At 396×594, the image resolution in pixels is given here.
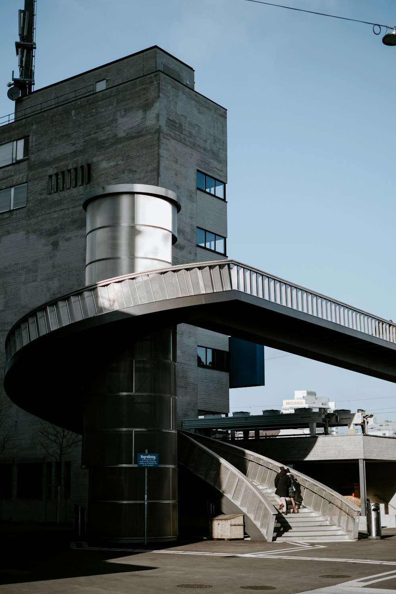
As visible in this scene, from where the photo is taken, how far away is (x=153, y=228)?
24689mm

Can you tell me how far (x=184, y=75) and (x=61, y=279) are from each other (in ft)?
48.4

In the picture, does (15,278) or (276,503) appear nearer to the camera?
(276,503)

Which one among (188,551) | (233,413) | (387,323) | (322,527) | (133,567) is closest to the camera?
(133,567)

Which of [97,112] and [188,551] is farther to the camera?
[97,112]

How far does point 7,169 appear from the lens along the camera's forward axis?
46188 mm

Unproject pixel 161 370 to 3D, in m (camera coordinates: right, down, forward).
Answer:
(-1.21, 2.43, 23.62)

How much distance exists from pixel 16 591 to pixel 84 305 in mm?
10805

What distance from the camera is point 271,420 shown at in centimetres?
3418

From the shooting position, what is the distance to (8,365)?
23.9 metres

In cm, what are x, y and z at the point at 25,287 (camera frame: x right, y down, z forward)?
(-1039, -58, 4290)

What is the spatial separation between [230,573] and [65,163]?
32615 mm

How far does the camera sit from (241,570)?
49.3 feet

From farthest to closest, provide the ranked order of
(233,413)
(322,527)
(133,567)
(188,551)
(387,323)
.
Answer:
(233,413), (387,323), (322,527), (188,551), (133,567)

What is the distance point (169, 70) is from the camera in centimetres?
4279

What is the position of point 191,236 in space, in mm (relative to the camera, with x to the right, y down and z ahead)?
(-348, -3409, 40065)

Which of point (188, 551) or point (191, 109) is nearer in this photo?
point (188, 551)

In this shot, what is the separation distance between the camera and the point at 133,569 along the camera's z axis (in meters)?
15.4

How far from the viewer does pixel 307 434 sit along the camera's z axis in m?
40.7

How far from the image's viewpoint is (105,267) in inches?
958

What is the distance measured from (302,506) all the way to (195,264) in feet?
32.8

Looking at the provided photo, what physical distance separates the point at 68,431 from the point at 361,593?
27800 millimetres

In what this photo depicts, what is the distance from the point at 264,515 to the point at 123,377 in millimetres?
6239
